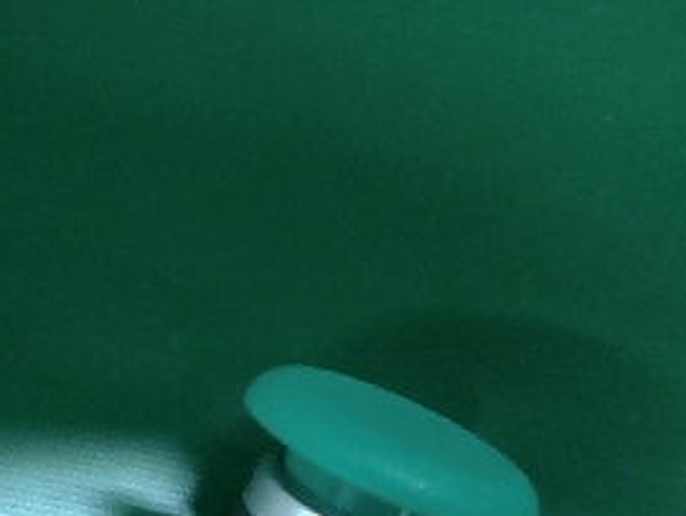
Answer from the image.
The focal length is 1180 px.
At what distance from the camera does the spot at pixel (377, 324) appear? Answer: 161 millimeters
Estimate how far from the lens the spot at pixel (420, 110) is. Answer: 160 millimeters
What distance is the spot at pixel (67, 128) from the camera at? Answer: 152 millimeters
